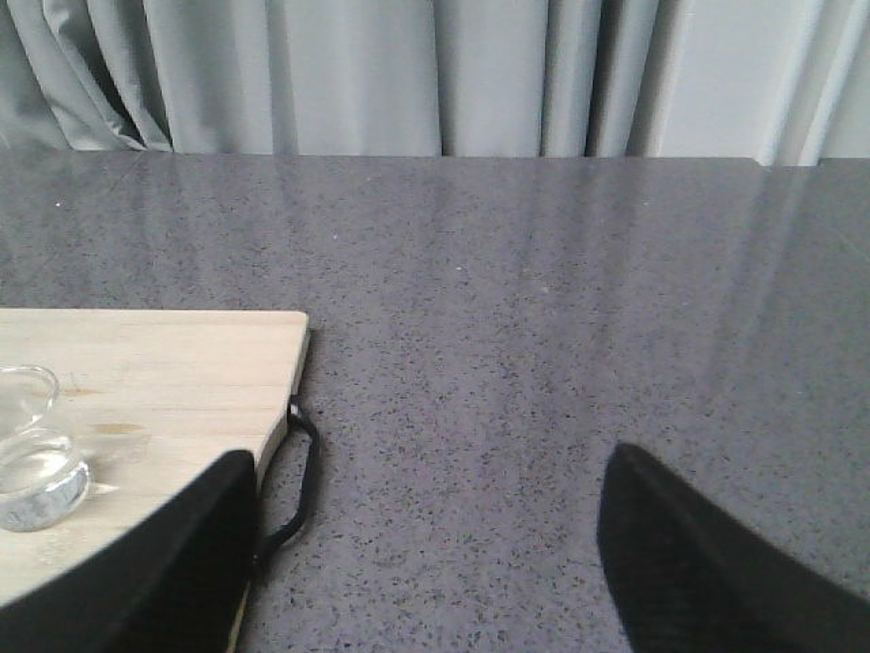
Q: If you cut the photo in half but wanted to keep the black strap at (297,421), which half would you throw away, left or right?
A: Right.
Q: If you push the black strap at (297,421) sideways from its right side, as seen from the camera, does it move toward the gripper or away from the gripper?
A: Away from the gripper.
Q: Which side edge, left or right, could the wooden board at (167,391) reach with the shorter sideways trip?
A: Left.
